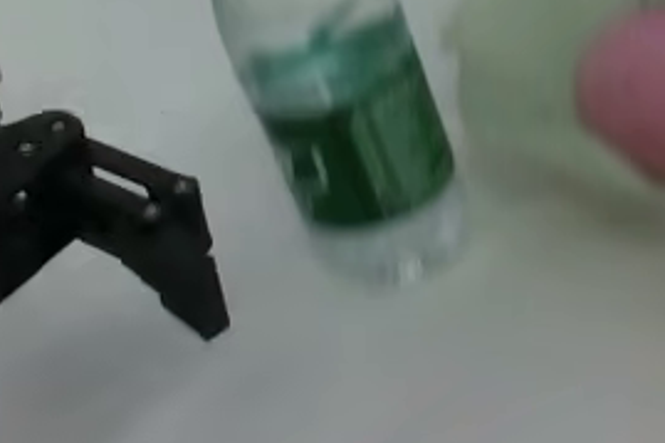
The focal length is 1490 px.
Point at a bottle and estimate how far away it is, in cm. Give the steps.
Location: (332, 77)
Opposite edges: (235, 76), (400, 10)
Size in the image = sqrt((400 - 235)**2 + (76 - 10)**2) = 178 px
True size ~ 5.9 cm
Distance from the camera = focal length * true size / size in the image = 1490 * 5.9 / 178 = 49.4 cm
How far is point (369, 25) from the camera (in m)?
0.479
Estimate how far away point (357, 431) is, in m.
0.474
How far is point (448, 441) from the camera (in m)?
0.457
